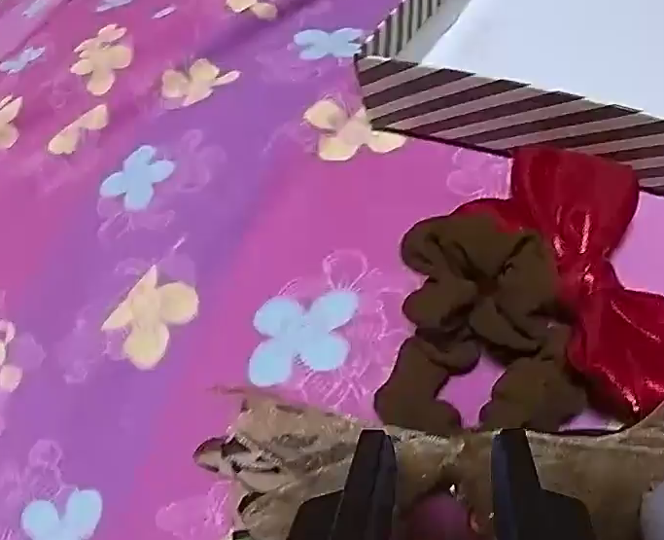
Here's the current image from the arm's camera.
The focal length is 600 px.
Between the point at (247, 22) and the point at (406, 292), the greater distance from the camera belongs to the point at (247, 22).
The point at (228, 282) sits 222 millimeters from the camera.
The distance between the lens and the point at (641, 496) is 117 millimeters.
